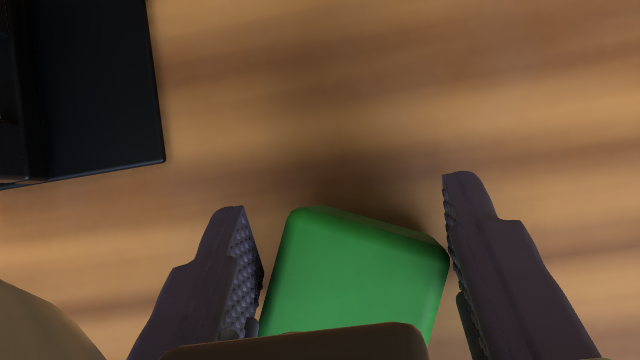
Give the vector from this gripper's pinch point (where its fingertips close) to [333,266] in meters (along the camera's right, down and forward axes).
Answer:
(-0.005, 0.010, -0.016)

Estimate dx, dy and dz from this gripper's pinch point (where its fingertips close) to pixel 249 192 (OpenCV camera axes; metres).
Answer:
(-0.037, -0.010, 0.040)

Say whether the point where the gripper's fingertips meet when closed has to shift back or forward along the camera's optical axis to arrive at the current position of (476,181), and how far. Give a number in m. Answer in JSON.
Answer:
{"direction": "back", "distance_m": 0.019}

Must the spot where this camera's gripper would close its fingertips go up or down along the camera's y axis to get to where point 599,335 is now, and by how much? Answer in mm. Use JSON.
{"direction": "down", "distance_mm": 41}

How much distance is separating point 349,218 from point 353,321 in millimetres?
31

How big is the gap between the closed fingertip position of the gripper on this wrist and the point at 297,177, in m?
0.044

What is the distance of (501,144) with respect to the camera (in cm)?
18.4

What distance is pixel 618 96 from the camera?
7.04 inches

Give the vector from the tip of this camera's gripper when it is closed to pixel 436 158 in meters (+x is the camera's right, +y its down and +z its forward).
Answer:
(0.036, -0.023, 0.030)

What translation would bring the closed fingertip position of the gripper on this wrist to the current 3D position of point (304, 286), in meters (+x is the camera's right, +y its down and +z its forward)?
(-0.013, 0.016, -0.015)

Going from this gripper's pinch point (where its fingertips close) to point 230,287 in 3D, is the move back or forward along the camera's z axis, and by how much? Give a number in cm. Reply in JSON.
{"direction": "back", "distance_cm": 3.4}

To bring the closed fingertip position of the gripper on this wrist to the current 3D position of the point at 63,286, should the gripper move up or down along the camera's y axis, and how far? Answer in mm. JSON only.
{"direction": "down", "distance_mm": 30}

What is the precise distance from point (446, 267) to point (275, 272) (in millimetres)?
50

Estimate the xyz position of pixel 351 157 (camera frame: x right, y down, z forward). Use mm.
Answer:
(12, -9, 192)

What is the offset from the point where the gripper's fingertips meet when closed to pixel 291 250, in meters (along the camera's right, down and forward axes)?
(-0.017, 0.006, -0.014)

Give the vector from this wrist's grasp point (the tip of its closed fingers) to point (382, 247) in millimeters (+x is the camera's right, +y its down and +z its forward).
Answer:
(9, 4, -18)

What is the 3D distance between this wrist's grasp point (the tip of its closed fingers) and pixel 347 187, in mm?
36

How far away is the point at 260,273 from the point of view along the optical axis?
160 mm

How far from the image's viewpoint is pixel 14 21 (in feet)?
0.647

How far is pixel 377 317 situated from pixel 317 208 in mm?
39
